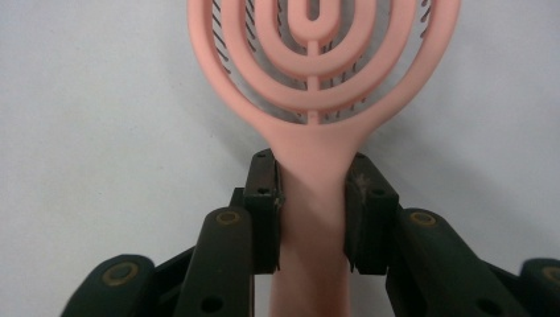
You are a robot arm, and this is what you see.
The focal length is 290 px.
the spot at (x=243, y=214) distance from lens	69 millimetres
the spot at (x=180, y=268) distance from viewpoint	65 millimetres
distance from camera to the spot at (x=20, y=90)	118 millimetres
